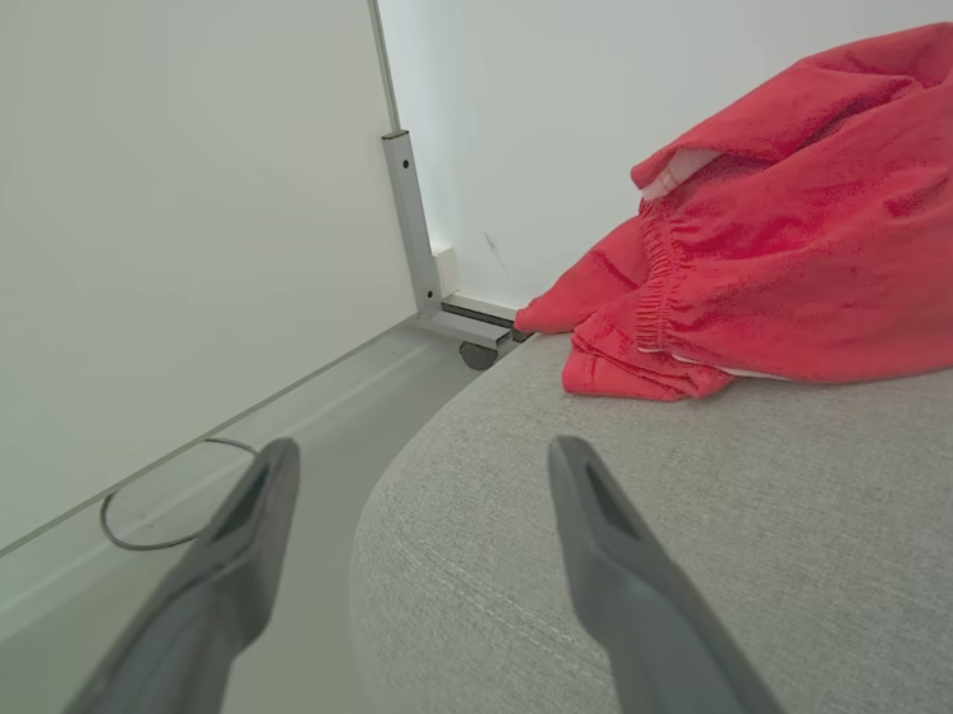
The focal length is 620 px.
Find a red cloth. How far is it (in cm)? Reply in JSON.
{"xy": [792, 270], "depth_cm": 27.3}
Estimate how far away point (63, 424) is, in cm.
73.8
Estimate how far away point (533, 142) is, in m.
0.89
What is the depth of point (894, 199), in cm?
26.6
